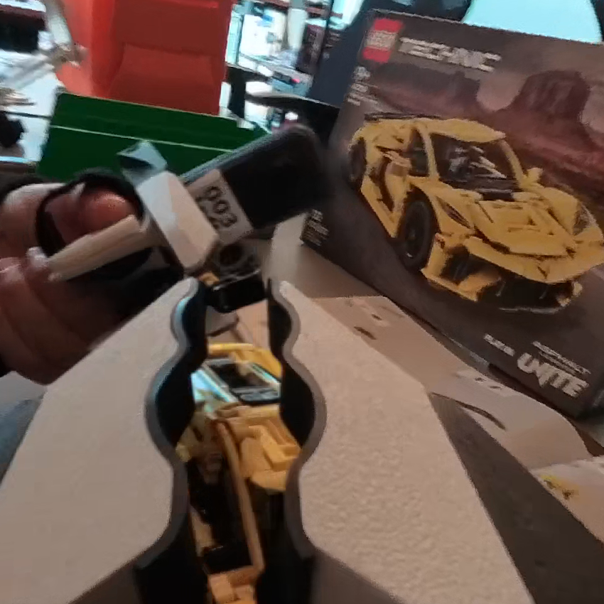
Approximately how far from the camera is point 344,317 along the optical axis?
1.819ft

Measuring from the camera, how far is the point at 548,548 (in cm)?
7.2

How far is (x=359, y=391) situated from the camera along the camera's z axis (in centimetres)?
9.7

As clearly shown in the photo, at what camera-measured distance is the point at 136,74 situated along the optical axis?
1.099 metres

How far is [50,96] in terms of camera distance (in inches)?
47.28

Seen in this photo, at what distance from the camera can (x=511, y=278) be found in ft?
1.719

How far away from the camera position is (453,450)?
0.282 feet
